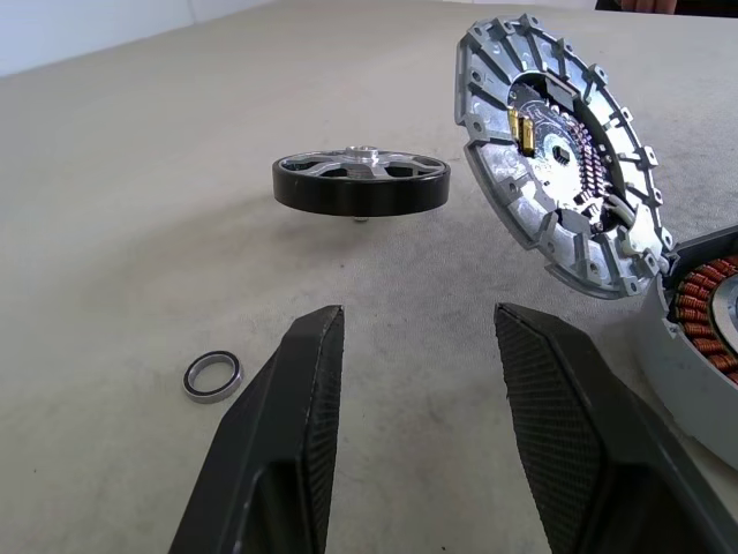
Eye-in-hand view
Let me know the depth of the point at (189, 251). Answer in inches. 8.5 in
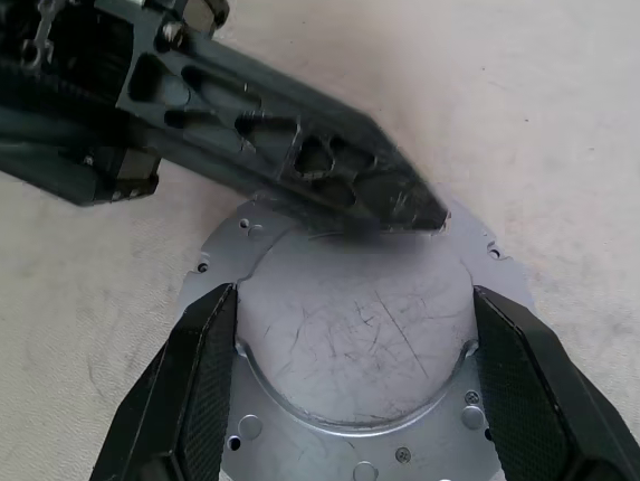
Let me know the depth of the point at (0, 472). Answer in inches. 4.9 in
